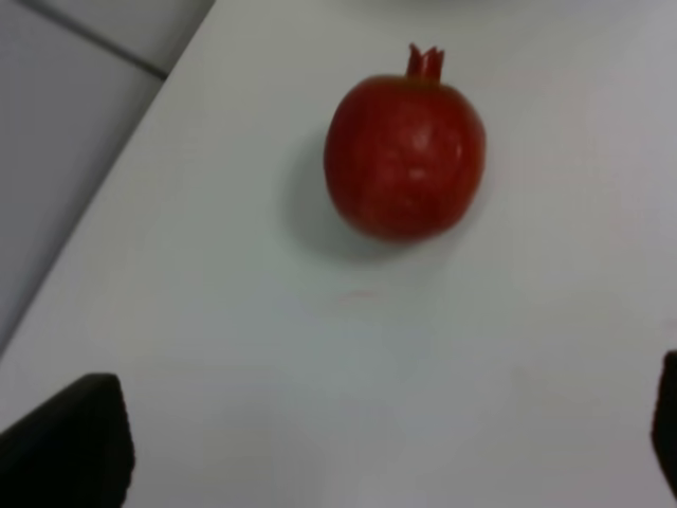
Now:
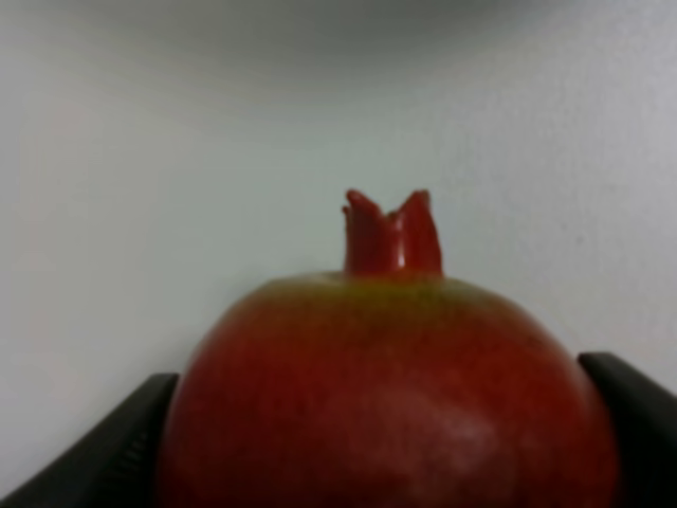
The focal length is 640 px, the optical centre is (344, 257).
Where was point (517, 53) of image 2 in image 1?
[494, 38]
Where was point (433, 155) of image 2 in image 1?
[450, 78]
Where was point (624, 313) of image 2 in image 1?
[516, 153]
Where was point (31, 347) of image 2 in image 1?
[277, 139]
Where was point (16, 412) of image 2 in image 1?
[268, 163]
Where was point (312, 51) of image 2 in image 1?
[407, 28]
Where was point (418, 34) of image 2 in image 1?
[453, 25]
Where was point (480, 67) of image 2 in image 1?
[477, 42]
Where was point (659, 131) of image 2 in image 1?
[548, 78]
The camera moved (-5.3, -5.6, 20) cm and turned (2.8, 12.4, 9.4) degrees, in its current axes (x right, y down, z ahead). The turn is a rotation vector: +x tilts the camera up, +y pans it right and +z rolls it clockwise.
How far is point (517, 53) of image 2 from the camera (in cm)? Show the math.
In image 1: (494, 38)
Lens distortion: small
Corrected for the turn = (494, 38) rotated by (-2.8, -12.4, -9.4) degrees = (319, 67)
Disparity in x = 319 - 517 = -198 px
Pixels from centre = 319 - 344 = -25 px
Depth = (focal length × move right - pixels from centre × move ahead) / disparity = (640 × (-5.3) - (-25) × 20) / (-198) = (-3392 - (-500)) / (-198) = -2892 / (-198) = 14.6 cm
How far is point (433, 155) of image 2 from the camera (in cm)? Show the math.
In image 1: (450, 78)
Lens distortion: small
Corrected for the turn = (450, 78) rotated by (-2.8, -12.4, -9.4) degrees = (283, 109)
Disparity in x = 283 - 433 = -150 px
Pixels from centre = 283 - 344 = -61 px
Depth = (focal length × move right - pixels from centre × move ahead) / disparity = (640 × (-5.3) - (-61) × 20) / (-150) = (-3392 - (-1220)) / (-150) = -2172 / (-150) = 14.5 cm
